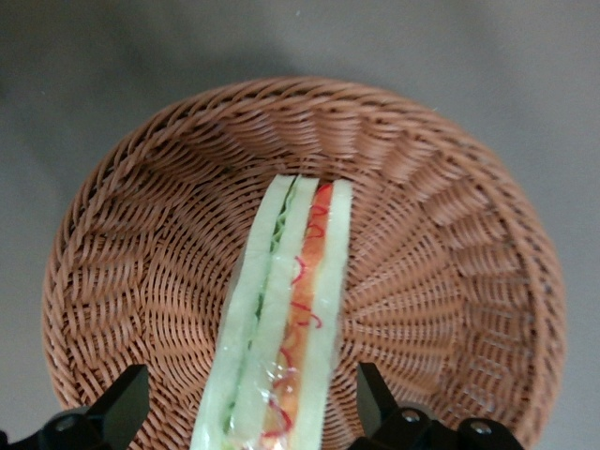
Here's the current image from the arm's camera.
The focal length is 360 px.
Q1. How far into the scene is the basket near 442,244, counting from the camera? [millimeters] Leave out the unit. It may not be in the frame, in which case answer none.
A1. 231

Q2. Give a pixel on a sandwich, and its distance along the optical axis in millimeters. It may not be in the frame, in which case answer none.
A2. 286,319, 158 mm

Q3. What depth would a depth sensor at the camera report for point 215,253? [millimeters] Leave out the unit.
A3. 242

